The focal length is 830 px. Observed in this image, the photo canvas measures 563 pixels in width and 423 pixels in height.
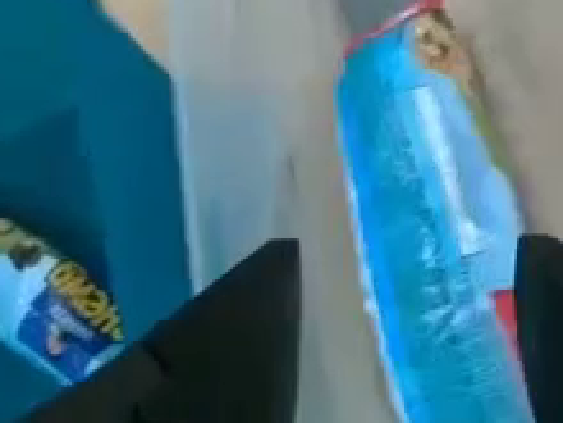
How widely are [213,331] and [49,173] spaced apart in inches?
9.05

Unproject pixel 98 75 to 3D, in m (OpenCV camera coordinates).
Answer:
(-0.049, -0.037, 0.225)

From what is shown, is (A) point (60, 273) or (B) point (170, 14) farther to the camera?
(B) point (170, 14)

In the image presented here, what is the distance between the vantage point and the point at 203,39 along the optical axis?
281 millimetres

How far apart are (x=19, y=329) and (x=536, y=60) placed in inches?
6.49

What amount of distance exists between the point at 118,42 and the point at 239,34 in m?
0.047

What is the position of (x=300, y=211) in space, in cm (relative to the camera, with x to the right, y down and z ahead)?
(0.6, 0.0, 24.9)

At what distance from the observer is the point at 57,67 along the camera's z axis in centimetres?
27.6

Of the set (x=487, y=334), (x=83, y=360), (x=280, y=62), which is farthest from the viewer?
(x=280, y=62)

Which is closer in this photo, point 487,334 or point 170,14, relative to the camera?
point 487,334

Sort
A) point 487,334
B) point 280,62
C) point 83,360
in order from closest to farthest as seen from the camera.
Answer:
1. point 487,334
2. point 83,360
3. point 280,62

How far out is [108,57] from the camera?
0.766 ft

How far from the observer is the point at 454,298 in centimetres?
19.5

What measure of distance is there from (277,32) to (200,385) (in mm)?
209

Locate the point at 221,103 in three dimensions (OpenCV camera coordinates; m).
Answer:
(-0.019, -0.036, 0.272)

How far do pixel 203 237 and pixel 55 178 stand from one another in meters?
0.070

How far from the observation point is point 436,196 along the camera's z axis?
0.201 meters

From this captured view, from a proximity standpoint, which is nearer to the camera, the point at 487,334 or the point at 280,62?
the point at 487,334

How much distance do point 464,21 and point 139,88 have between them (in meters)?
0.097

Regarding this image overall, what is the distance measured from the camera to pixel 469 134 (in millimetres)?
204

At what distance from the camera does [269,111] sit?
261mm

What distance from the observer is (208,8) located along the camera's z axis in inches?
11.07

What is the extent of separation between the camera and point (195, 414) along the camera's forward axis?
6.5 cm
